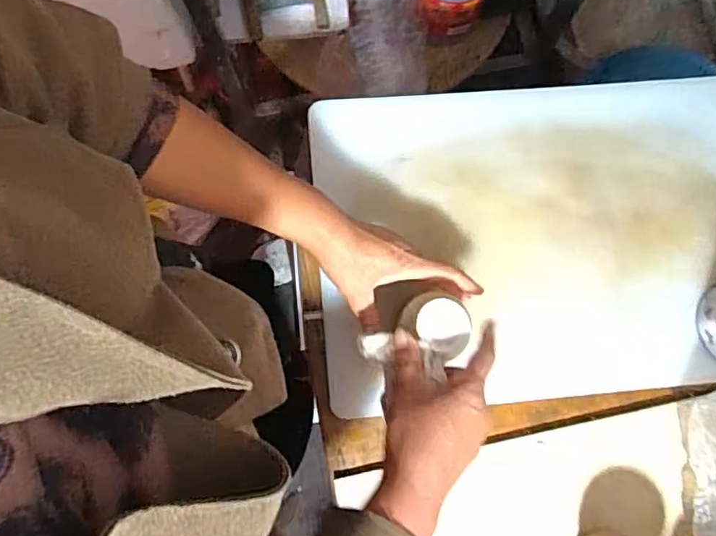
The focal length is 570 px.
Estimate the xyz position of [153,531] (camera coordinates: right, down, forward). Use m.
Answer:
(-0.075, 0.096, 0.221)

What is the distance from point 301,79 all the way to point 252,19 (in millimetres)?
270

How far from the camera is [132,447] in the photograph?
26.1cm

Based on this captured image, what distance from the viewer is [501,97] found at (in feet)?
2.148

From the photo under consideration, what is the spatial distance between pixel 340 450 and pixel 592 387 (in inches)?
11.00

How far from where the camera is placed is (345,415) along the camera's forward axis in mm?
609

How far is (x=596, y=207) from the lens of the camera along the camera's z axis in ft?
2.137

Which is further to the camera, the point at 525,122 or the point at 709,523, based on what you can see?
the point at 525,122

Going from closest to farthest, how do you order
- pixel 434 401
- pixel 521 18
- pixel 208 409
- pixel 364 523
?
pixel 208 409
pixel 364 523
pixel 434 401
pixel 521 18

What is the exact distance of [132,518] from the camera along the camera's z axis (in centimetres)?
21.5

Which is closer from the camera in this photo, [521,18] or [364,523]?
[364,523]

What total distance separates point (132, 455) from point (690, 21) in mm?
1269

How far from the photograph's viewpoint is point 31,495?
200mm

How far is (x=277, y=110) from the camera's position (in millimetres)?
1133

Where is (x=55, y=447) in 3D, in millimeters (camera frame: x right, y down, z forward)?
(-111, 65, 217)

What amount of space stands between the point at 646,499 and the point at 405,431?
1.101ft

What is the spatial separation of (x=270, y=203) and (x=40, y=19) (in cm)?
20.8

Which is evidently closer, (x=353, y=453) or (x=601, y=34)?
(x=353, y=453)

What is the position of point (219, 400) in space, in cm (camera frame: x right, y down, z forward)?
(-7.0, 6.6, 29.9)

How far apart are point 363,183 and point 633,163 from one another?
1.036ft

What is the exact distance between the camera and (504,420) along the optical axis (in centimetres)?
63.5

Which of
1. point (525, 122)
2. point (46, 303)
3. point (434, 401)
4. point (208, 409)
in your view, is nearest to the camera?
point (46, 303)

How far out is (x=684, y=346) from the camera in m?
0.634
